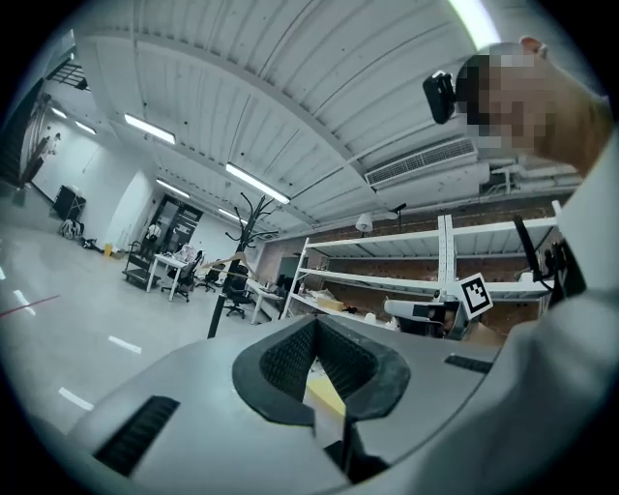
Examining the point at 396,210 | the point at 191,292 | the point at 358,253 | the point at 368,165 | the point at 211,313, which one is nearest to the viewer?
the point at 396,210

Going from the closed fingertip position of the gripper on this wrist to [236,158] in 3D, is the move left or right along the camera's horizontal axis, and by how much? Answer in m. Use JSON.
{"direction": "left", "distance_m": 1.446}

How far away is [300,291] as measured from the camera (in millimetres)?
2320

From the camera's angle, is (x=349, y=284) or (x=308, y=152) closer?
(x=308, y=152)

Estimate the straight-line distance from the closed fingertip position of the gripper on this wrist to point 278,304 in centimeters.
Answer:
338.4

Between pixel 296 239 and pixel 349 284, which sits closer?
pixel 349 284

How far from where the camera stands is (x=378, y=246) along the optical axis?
1704 millimetres

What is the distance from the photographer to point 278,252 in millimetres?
5128

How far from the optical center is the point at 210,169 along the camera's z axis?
8.133 feet

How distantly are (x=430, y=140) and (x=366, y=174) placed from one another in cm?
88.9

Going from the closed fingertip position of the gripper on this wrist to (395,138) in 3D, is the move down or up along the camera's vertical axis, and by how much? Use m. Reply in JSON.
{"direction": "up", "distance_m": 1.130}

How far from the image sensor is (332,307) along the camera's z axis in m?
1.620

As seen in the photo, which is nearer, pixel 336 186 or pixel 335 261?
pixel 336 186

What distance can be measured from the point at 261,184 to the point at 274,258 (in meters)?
3.275

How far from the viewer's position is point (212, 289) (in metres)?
4.460

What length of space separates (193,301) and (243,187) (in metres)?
2.941

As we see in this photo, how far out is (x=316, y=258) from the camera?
3.230 metres

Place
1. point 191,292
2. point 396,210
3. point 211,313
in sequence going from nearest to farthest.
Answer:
point 396,210 → point 211,313 → point 191,292

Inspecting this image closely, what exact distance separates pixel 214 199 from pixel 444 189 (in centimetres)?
566.7

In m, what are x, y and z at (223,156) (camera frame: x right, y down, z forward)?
(-1.730, -1.756, 2.320)

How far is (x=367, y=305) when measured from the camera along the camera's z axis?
1.953 m

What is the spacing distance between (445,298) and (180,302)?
3.935 m

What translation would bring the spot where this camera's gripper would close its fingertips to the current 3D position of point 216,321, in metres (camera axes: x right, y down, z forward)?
(-0.667, 0.460, 0.716)

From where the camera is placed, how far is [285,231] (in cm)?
543.6

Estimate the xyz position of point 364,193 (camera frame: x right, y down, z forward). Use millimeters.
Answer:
(890, -918, 2396)

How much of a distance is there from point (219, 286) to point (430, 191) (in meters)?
6.848

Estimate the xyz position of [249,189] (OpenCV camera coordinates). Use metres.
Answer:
(-1.410, -1.245, 2.959)
